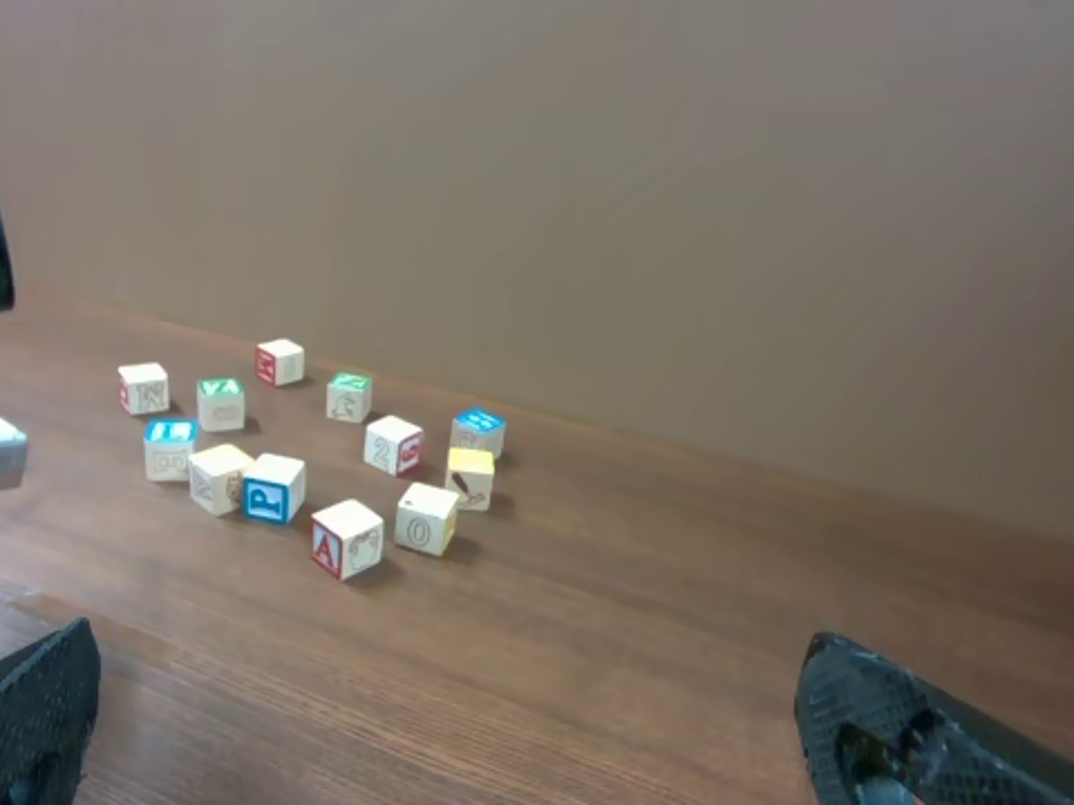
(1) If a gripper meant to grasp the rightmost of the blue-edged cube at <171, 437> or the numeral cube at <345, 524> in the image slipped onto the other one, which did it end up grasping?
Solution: the blue-edged cube
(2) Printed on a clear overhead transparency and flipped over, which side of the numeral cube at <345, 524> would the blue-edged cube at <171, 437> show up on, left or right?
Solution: right
